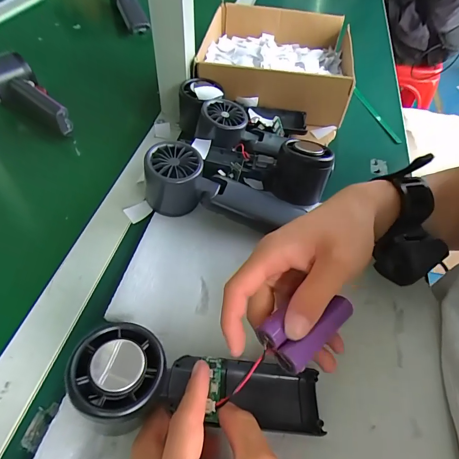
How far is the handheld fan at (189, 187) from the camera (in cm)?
32.9
